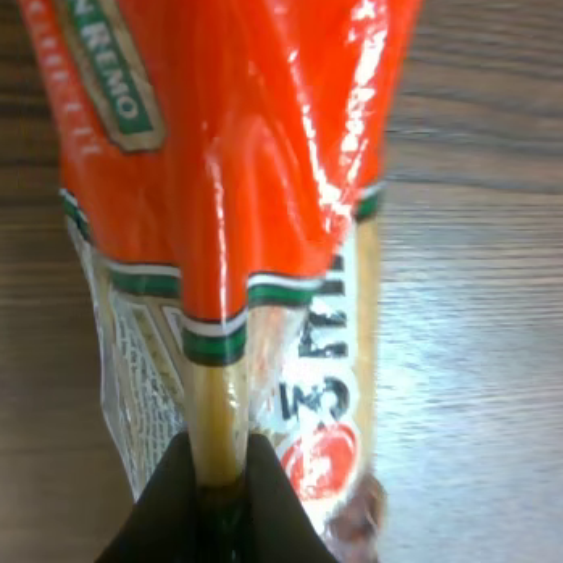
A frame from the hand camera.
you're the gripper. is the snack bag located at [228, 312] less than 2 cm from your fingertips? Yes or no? no
